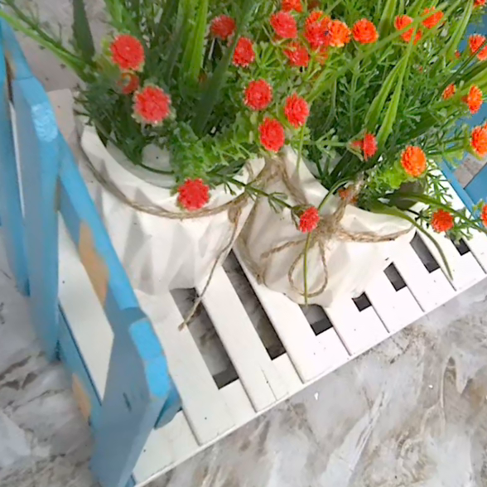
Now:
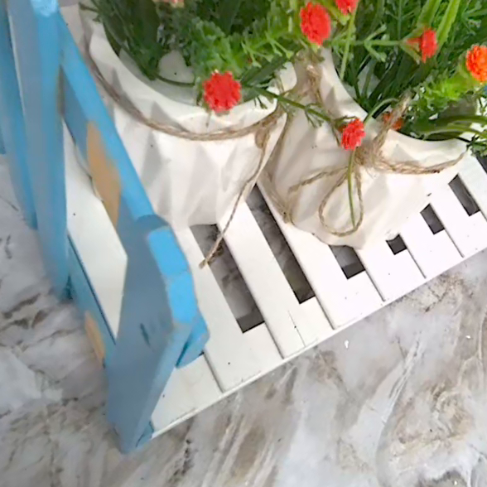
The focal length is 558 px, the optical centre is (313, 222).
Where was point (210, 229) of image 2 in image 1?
[189, 292]
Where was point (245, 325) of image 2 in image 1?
[221, 382]
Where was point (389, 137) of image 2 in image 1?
[347, 211]
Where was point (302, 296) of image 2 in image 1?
[274, 352]
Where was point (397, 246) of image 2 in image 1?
[362, 303]
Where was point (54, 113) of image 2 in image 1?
[51, 211]
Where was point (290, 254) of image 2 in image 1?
[263, 313]
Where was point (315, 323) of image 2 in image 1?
[286, 378]
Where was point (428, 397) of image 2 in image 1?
[393, 444]
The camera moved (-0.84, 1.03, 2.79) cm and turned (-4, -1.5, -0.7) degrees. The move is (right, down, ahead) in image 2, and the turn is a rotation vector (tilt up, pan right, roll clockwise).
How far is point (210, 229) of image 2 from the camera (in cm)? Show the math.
Same point in image 1: (189, 292)
Lens distortion: small, but non-square pixels can throw off triangulation
Depth by eye: about 28.3 cm
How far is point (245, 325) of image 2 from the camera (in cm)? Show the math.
Same point in image 1: (221, 382)
Lens distortion: small, but non-square pixels can throw off triangulation
Depth by eye: about 27.1 cm
